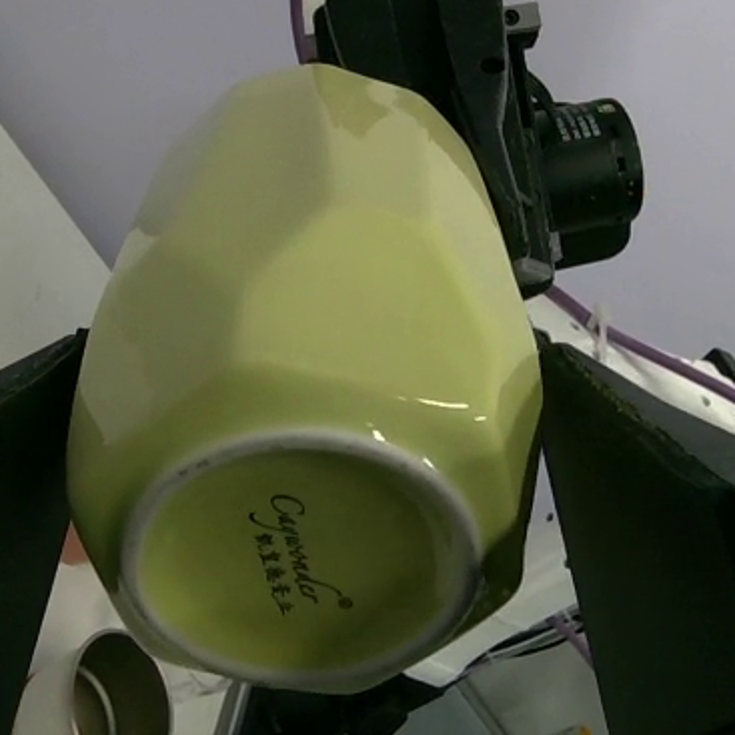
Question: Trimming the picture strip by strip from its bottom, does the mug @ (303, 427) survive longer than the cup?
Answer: yes

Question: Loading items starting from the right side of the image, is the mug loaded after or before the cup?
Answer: before

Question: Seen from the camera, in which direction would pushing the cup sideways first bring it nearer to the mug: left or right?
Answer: right

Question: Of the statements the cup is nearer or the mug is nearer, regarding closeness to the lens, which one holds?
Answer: the mug is nearer

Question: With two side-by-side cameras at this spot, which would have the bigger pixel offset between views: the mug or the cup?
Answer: the mug

